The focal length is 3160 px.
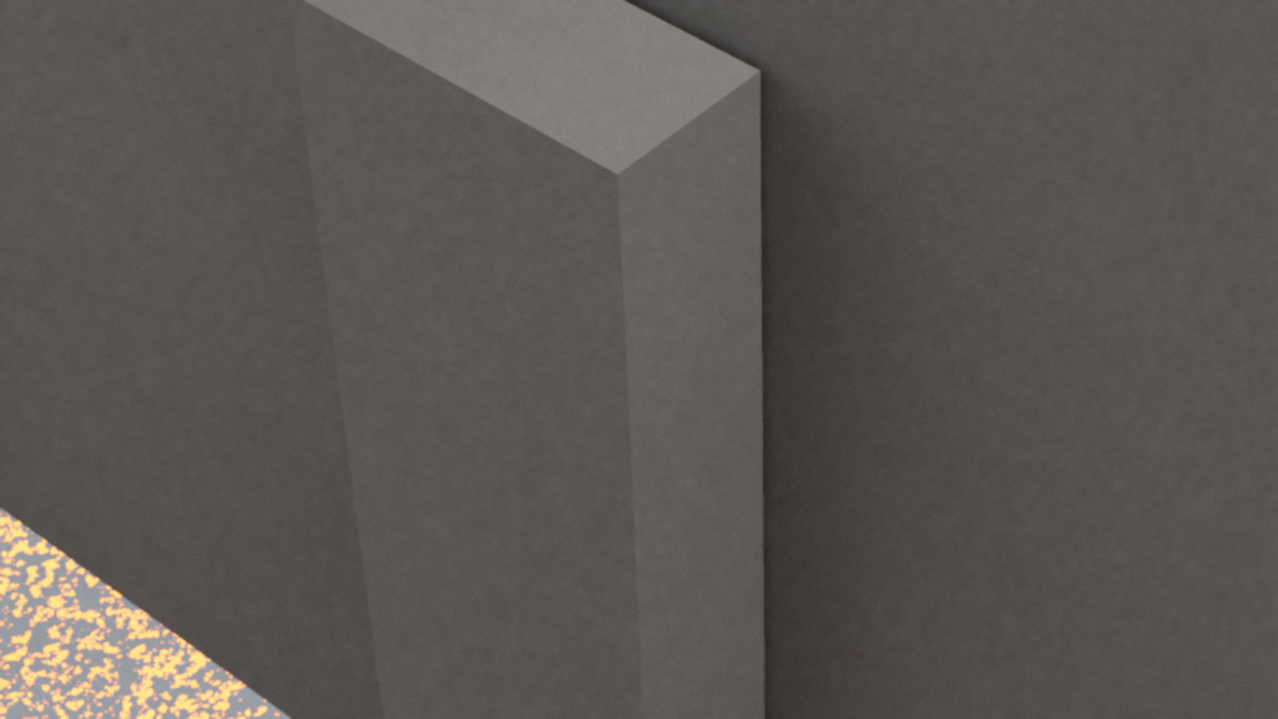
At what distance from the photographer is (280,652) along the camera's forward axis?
1.835 ft

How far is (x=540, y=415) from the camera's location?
400 mm

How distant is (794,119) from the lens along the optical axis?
0.376 m

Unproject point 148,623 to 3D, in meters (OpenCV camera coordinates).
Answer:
(-0.107, 0.058, 0.691)

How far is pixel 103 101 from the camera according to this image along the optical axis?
49.4cm

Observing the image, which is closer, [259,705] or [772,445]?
[772,445]

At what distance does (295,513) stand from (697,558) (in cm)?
12.8

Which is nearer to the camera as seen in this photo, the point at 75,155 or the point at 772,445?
the point at 772,445

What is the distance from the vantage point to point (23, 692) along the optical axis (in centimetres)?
67.7

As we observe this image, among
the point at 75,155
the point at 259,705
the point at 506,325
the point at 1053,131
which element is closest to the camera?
the point at 1053,131

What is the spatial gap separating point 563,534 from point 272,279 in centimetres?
9.5

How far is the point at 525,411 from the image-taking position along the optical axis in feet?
1.320

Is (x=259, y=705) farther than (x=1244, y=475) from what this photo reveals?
Yes

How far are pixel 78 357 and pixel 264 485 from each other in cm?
4.7

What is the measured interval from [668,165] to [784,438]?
59 mm

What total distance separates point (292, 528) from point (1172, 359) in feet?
0.704

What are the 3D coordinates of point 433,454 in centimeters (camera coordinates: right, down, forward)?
(-2.8, 1.3, 42.5)

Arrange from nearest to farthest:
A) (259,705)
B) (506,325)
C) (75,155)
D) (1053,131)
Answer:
(1053,131) < (506,325) < (75,155) < (259,705)

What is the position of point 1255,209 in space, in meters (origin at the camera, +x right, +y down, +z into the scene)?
(0.065, -0.016, 0.330)

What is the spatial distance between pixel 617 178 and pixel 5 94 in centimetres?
18.7

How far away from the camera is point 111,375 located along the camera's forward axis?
546 millimetres

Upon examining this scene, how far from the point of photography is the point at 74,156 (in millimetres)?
511

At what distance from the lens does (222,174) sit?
480 mm
